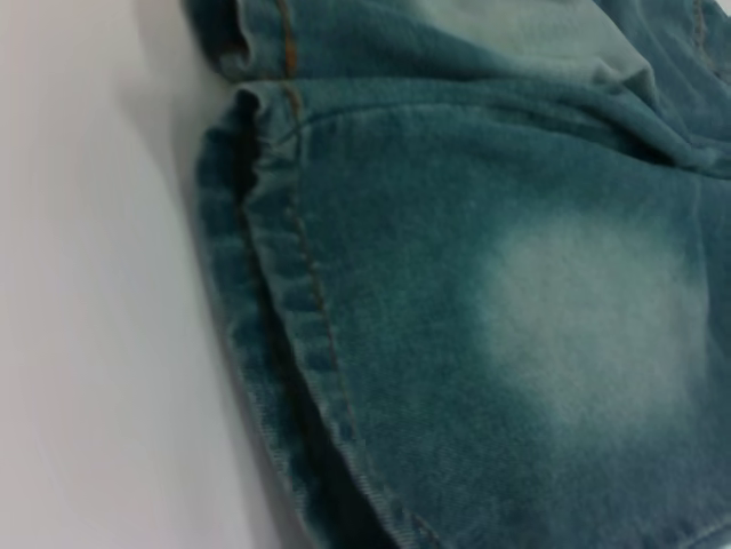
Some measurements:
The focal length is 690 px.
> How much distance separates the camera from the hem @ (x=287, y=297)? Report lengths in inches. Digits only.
7.7
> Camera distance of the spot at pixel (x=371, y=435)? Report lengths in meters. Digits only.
0.199
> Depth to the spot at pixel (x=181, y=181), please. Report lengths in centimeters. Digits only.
18.8
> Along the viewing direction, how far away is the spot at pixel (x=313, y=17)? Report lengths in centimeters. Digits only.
21.0
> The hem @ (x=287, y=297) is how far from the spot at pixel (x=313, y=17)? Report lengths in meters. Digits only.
0.085
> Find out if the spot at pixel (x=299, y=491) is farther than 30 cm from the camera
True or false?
False.
